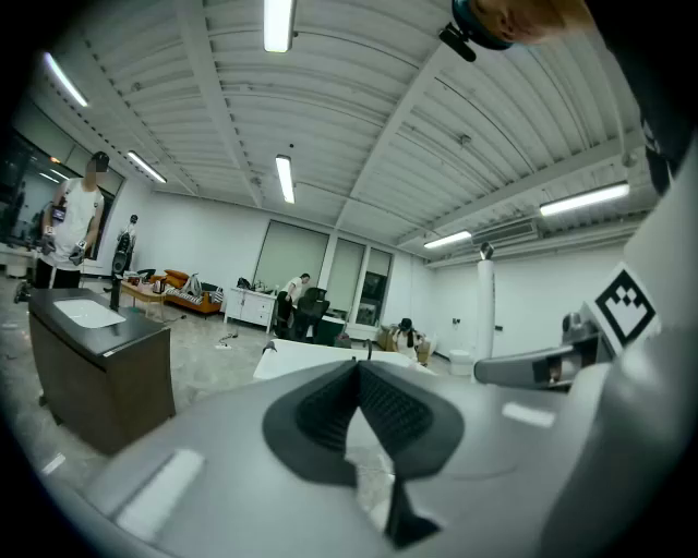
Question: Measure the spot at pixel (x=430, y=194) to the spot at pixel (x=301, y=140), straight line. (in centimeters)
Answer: The distance is about 197.5 cm.

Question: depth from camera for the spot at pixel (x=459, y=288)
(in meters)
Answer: 3.699 m.

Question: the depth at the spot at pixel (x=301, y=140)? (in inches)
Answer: It's roughly 64.4 in from the lens.

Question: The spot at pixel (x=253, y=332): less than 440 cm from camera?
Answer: Yes

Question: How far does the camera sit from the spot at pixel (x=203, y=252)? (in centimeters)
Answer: Somewhere near 307.4 cm.

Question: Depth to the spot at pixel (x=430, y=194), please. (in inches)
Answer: I'd say 88.0 in.

